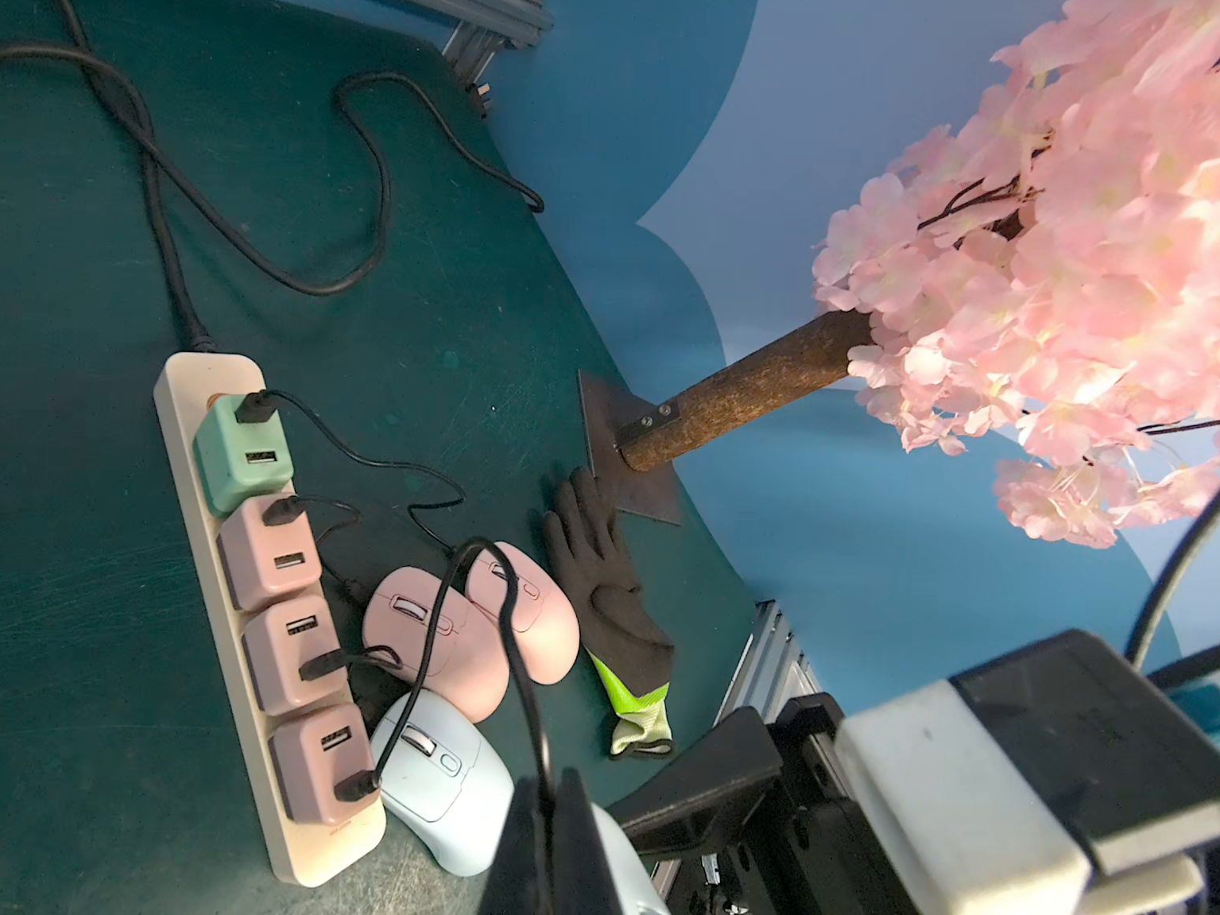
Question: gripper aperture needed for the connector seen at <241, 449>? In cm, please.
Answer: 4.1

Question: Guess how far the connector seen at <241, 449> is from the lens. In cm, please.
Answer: 22.5

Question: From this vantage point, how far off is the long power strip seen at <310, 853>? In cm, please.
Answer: 23.6

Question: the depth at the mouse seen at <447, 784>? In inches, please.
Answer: 11.2

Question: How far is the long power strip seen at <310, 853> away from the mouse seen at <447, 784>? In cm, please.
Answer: 7.0

